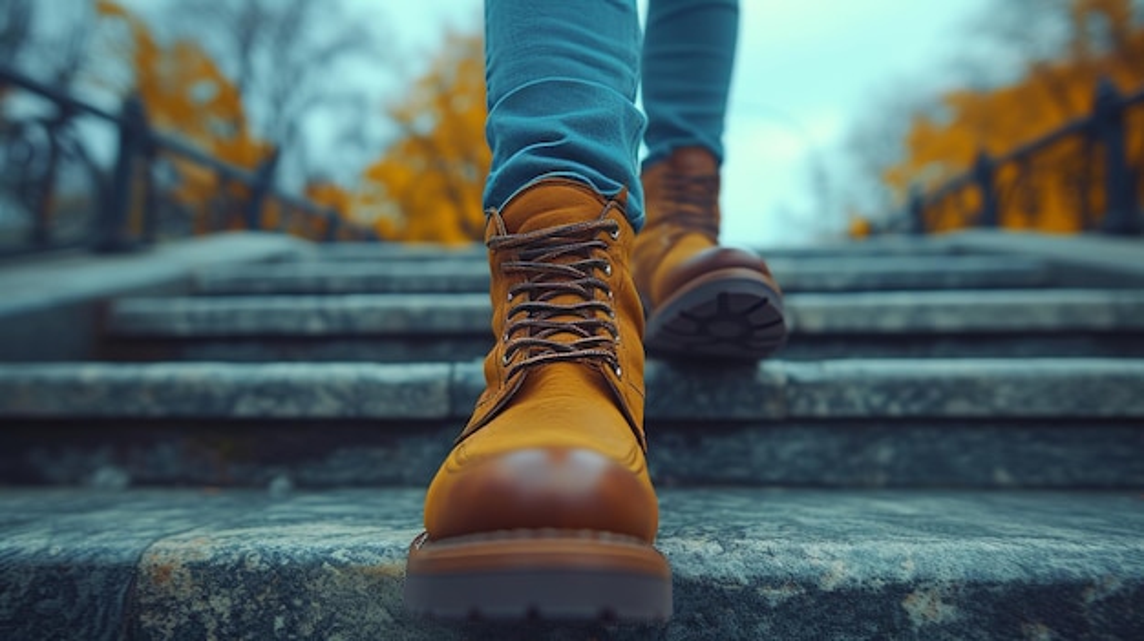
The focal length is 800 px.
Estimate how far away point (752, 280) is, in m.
0.550
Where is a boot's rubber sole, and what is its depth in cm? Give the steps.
Pixel: (538, 577)
Edge pixels: (406, 576), (669, 579)
Span in the image = sqrt((669 - 406)**2 + (579 - 576)**2) = 263 px
Actual span ~ 10.9 cm
Depth = focal length * actual span / span in the image = 800 * 10.9 / 263 = 33.2 cm
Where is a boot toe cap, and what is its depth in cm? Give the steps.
Pixel: (541, 495)
Edge pixels: (430, 495), (655, 495)
Span in the image = 655 - 430 = 225 px
Actual span ~ 10.0 cm
Depth = focal length * actual span / span in the image = 800 * 10.0 / 225 = 35.6 cm
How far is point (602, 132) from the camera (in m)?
0.474
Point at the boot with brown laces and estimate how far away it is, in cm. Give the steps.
Pixel: (549, 435)
Edge pixels: (534, 614), (574, 183)
Span in the image = sqrt((574 - 534)**2 + (614 - 183)**2) = 433 px
Actual span ~ 20.4 cm
Depth = focal length * actual span / span in the image = 800 * 20.4 / 433 = 37.7 cm
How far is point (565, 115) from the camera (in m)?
0.463
